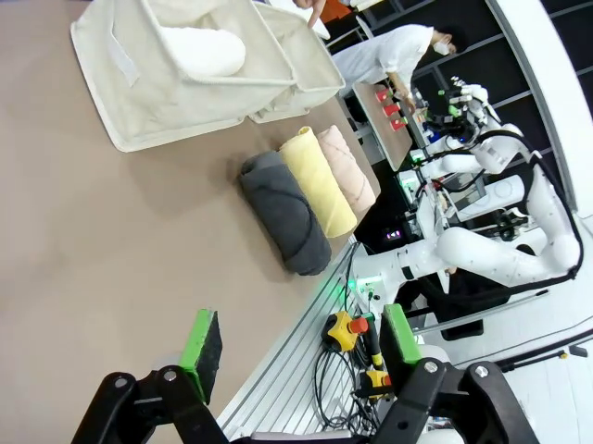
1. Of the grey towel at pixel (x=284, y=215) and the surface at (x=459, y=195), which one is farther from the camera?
The surface at (x=459, y=195).
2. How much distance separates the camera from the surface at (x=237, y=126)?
57.0 cm.
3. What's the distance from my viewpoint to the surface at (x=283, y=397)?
63.3 cm.
